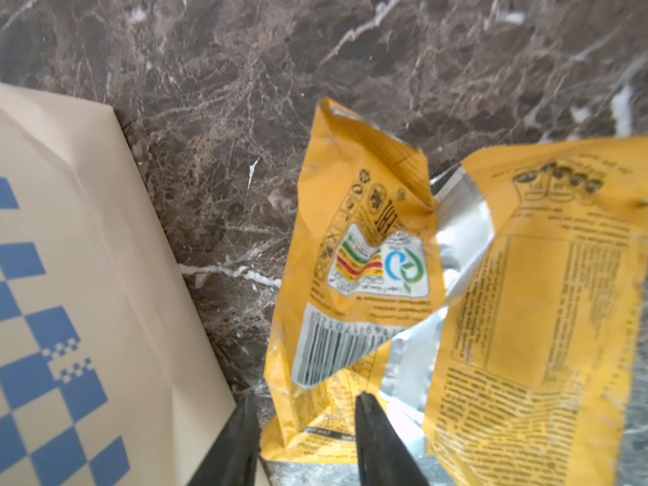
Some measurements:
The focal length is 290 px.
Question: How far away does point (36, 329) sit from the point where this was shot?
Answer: 8.7 cm

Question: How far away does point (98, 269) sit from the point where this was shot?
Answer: 11.6 cm

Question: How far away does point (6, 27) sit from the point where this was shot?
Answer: 22.0 cm

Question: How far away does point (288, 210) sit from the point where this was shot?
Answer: 17.1 cm

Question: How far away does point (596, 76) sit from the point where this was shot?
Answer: 12.8 cm

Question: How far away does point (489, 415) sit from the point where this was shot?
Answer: 10.9 cm

